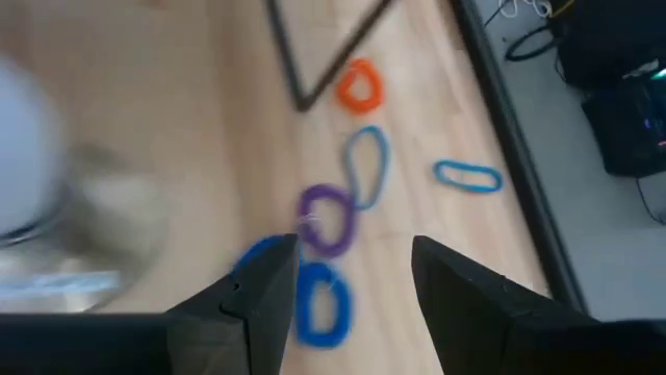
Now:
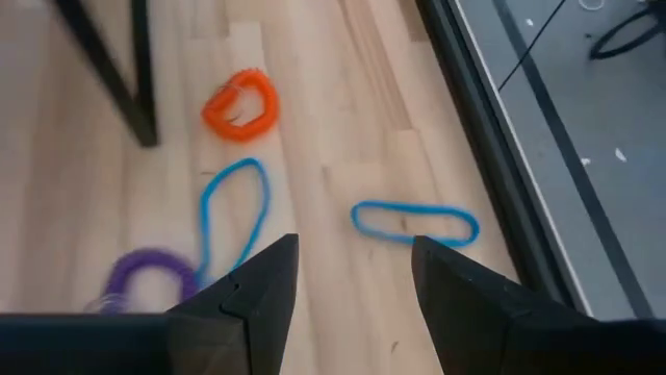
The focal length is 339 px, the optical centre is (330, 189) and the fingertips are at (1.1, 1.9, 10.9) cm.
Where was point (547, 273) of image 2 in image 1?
[546, 218]
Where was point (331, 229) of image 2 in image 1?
[422, 177]
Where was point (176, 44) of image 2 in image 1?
[303, 30]
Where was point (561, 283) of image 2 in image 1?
[555, 231]
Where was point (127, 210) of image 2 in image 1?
[297, 156]
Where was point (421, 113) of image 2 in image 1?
[464, 100]
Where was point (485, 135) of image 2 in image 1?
[506, 120]
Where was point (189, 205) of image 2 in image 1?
[336, 156]
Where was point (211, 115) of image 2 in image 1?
[340, 90]
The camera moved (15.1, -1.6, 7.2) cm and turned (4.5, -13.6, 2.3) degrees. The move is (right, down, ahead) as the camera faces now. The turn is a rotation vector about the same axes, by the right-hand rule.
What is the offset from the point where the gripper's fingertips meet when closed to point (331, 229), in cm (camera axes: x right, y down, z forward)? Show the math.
Match in image 1: (422, 177)
Lens distortion: small
Corrected for the turn = (422, 177) rotated by (-4.5, 13.6, -2.3) degrees = (516, 198)
Shift in x = 516 - 331 = 185 px
Pixels from centre = 516 - 330 = 186 px
Depth = (focal length × move right - pixels from centre × move ahead) / shift = (339 × 15.1 - 186 × 7.2) / 185 = (5118.9 - 1339.2) / 185 = 3779.7 / 185 = 20.4 cm
Right of the camera = (x - centre x) × depth / focal length = (331 - 330) × 20.4 / 339 = 0.1 cm
Down from the camera = (y - centre y) × depth / focal length = (229 - 189) × 20.4 / 339 = 2.4 cm
Offset = (right, down, depth) - fingertips = (0.1, 2.4, 20.4) - (1.1, 1.9, 10.9) = (-1.0, 0.5, 9.5) cm
Between the fingers? no
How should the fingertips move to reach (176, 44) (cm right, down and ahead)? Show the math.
Match in image 1: (303, 30)
Lens distortion: small
Corrected for the turn = (303, 30) rotated by (-4.5, 13.6, -2.3) degrees = (378, 60)
Shift in x = 378 - 176 = 202 px
Pixels from centre = 378 - 330 = 48 px
Depth = (focal length × move right - pixels from centre × move ahead) / shift = (339 × 15.1 - 48 × 7.2) / 202 = (5118.9 - 345.6) / 202 = 4773.3 / 202 = 23.6 cm
Right of the camera = (x - centre x) × depth / focal length = (176 - 330) × 23.6 / 339 = -10.7 cm
Down from the camera = (y - centre y) × depth / focal length = (44 - 189) × 23.6 / 339 = -10.1 cm
Offset = (right, down, depth) - fingertips = (-10.7, -10.1, 23.6) - (1.1, 1.9, 10.9) = (-11.8, -12.0, 12.7) cm
Between the fingers? no
